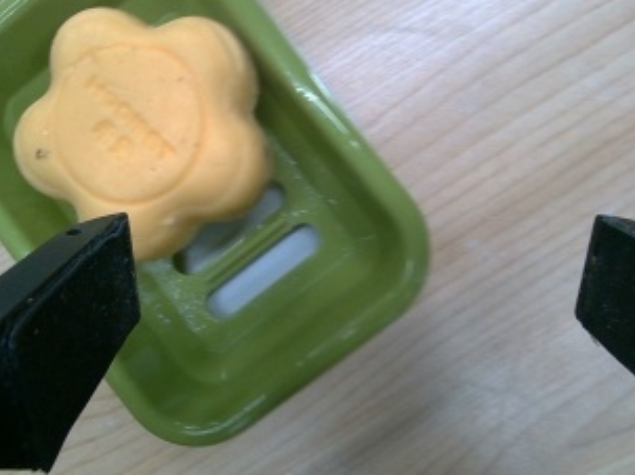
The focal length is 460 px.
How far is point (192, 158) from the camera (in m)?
0.107
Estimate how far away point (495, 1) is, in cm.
14.6
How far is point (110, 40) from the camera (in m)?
0.110
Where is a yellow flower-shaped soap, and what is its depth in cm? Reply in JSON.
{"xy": [139, 143], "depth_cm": 10.8}
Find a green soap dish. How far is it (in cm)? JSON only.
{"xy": [291, 280], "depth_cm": 14.7}
